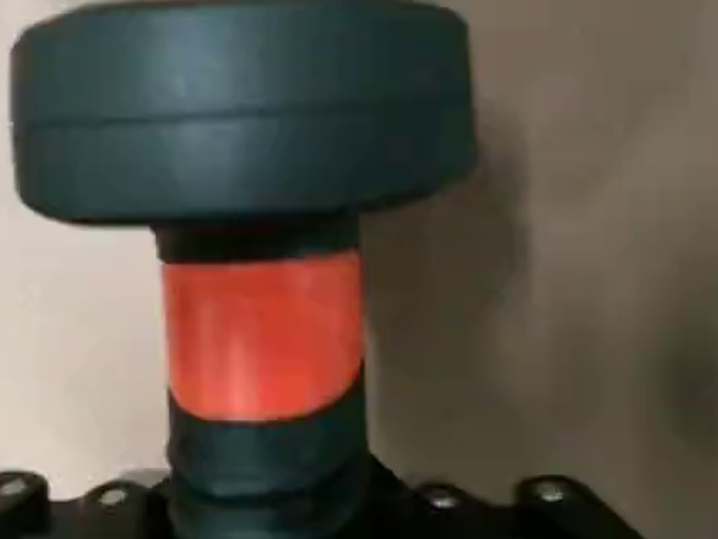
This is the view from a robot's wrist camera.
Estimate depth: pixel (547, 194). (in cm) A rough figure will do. 20 centimetres.
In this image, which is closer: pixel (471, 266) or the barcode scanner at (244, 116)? The barcode scanner at (244, 116).
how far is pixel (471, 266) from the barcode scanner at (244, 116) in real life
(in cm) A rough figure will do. 16 centimetres.
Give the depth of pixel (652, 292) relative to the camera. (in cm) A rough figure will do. 23 centimetres.
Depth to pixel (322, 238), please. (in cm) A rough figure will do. 10 centimetres.
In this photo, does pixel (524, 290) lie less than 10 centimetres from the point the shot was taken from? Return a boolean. False
